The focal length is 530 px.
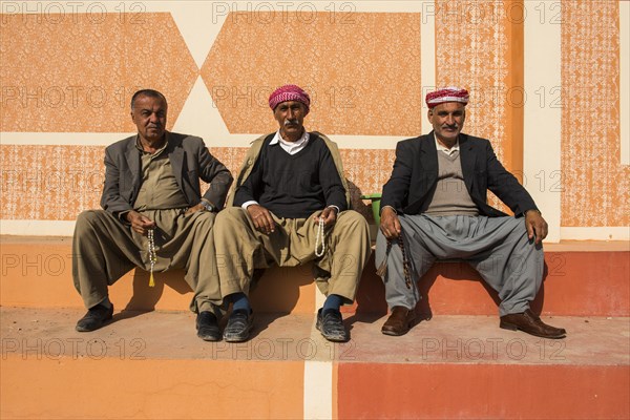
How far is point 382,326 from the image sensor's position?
304cm

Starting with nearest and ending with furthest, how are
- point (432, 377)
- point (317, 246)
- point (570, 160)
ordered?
point (432, 377), point (317, 246), point (570, 160)

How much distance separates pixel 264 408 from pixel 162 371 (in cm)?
52

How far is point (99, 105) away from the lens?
14.9 ft

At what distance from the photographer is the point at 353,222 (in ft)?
9.99

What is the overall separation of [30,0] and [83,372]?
3.54m

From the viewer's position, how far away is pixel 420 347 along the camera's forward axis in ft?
8.92

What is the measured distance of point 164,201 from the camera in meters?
3.37

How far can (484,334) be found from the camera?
116 inches

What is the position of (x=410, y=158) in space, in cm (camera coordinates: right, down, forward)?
(61, -34, 342)

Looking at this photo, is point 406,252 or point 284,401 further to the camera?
point 406,252

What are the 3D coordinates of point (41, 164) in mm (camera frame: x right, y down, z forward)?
(-2356, -393, 4551)

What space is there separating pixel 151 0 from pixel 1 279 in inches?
101

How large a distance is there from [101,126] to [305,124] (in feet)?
5.77

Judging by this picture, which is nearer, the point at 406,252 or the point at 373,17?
the point at 406,252

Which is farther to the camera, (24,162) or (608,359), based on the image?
(24,162)

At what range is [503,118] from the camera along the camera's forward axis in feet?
14.5

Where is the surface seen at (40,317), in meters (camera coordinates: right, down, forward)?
(-1.72, 0.67, 3.30)

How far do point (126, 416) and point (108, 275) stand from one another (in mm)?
960

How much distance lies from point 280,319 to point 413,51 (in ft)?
8.46

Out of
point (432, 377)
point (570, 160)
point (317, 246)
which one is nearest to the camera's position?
point (432, 377)

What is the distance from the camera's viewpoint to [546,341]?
2.82m

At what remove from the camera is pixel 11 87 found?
15.0ft
